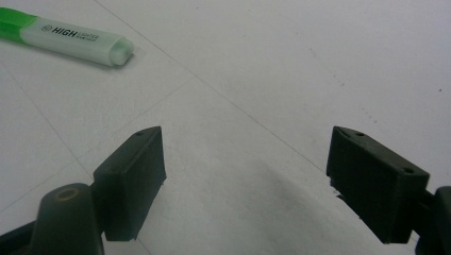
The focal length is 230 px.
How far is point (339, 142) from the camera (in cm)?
8.7
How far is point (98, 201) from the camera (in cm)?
6.5
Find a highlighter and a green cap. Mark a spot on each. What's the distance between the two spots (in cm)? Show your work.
Highlighter: pixel (98, 46), depth ≈ 16.1 cm
Green cap: pixel (16, 19), depth ≈ 17.4 cm
Offset in the image plane ≈ 7.3 cm
Depth offset = 17.4 − 16.1 = 1.3 cm
Total distance = √(offset in the image plane² + depth offset²) = √(7.3² + 1.3²) = 7.4 cm
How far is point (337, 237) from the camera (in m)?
0.12
